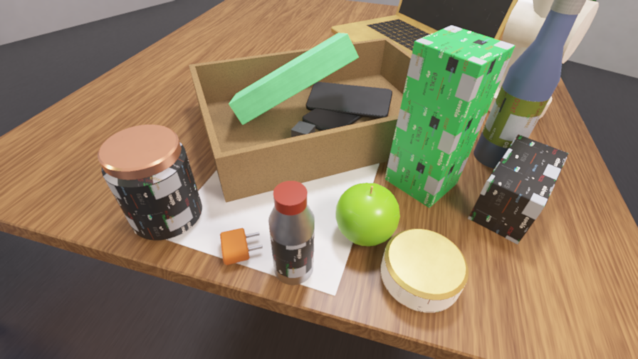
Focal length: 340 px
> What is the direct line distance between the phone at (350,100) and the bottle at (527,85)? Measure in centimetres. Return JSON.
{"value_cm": 27.2}
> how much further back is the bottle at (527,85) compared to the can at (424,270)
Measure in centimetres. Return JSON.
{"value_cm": 8.1}
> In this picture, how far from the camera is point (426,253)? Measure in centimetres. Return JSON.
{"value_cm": 35.5}
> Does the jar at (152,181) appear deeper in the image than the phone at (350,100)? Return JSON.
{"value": false}
